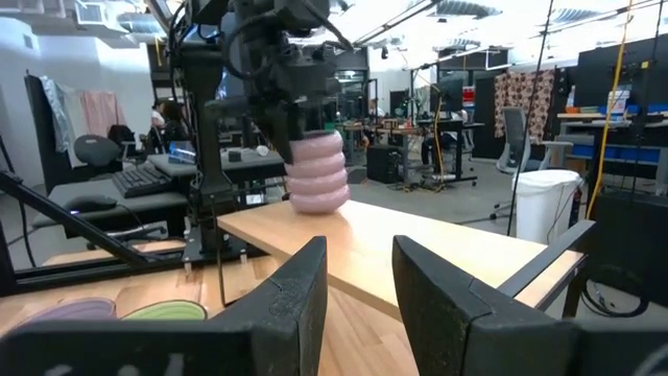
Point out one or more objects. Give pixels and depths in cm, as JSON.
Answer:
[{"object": "ribbed purple ceramic mug", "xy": [318, 172], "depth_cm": 46.5}]

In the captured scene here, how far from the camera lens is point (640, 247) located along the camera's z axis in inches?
69.85

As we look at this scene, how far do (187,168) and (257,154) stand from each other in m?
0.267

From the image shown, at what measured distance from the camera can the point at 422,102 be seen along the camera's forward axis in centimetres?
495.5

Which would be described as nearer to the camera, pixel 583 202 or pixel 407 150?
pixel 583 202

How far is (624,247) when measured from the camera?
5.981 ft

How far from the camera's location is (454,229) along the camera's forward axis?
40.6 cm

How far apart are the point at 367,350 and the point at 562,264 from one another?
241 mm

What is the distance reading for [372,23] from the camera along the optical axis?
4.874 metres

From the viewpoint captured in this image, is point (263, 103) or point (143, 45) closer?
point (263, 103)

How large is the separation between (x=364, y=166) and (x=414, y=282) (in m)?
5.212

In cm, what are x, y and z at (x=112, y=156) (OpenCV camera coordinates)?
(-217.8, -33.0, 332.1)

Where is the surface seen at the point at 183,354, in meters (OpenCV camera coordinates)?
(-0.015, 0.017, 0.034)

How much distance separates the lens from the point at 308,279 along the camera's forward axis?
73mm

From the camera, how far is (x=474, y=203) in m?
3.838

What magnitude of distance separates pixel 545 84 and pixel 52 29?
671.0 cm

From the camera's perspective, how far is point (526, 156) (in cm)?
308.1
